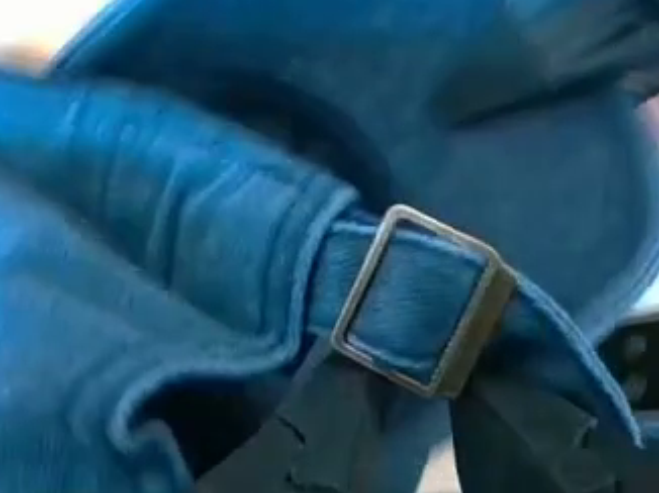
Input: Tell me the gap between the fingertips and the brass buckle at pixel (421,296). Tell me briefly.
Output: Around 0.6 inches to the brass buckle at pixel (421,296).
